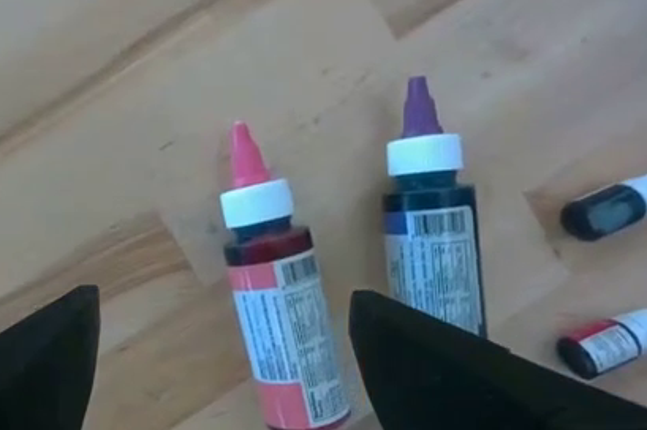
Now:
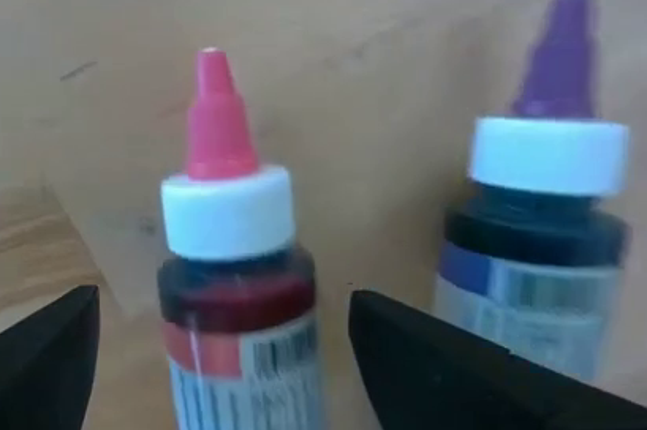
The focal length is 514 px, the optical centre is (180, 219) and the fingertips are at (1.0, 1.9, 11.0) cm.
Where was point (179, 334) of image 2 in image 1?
[238, 272]
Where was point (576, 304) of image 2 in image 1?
[453, 227]
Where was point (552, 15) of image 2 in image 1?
[409, 87]
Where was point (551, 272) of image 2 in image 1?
[437, 212]
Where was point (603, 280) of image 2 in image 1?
[465, 211]
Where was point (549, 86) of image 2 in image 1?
[416, 120]
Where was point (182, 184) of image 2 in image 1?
[231, 191]
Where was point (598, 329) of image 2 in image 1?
[472, 242]
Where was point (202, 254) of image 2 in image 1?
[246, 223]
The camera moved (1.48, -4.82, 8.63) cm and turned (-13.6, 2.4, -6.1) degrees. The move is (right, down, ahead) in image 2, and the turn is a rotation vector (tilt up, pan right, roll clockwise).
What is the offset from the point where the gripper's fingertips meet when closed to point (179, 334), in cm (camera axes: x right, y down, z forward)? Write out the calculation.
Match in image 1: (238, 272)
Lens distortion: small
Without the rotation = (238, 272) rotated by (13.6, -2.4, 6.1) degrees = (217, 154)
Parallax in y = 154 - 334 = -180 px
Pixels from centre = 154 - 219 = -65 px
Depth = (focal length * move down - pixels from centre * move ahead) / parallax = (514 * (-4.82) - (-65) * 8.63) / (-180) = (-2477.48 - (-560.95)) / (-180) = -1916.53 / (-180) = 10.6 cm
Right of the camera = (x - centre x) * depth / focal length = (179 - 180) * 10.6 / 514 = 0.0 cm
Down from the camera = (y - centre y) * depth / focal length = (334 - 219) * 10.6 / 514 = 2.4 cm
From the fingertips = (right, down, depth) - fingertips = (0.0, 2.4, 10.6) - (1.0, 1.9, 11.0) = (-1.0, 0.5, -0.4) cm
Between the fingers? yes
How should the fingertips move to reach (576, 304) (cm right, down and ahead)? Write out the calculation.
Match in image 1: (453, 227)
Lens distortion: small
Without the rotation = (453, 227) rotated by (13.6, -2.4, 6.1) degrees = (435, 133)
Parallax in y = 133 - 304 = -171 px
Pixels from centre = 133 - 219 = -86 px
Depth = (focal length * move down - pixels from centre * move ahead) / parallax = (514 * (-4.82) - (-86) * 8.63) / (-171) = (-2477.48 - (-742.18)) / (-171) = -1735.3 / (-171) = 10.1 cm
Right of the camera = (x - centre x) * depth / focal length = (576 - 180) * 10.1 / 514 = 7.8 cm
Down from the camera = (y - centre y) * depth / focal length = (304 - 219) * 10.1 / 514 = 1.7 cm
From the fingertips = (right, down, depth) - fingertips = (7.8, 1.7, 10.1) - (1.0, 1.9, 11.0) = (6.8, -0.2, -0.9) cm
Between the fingers? no
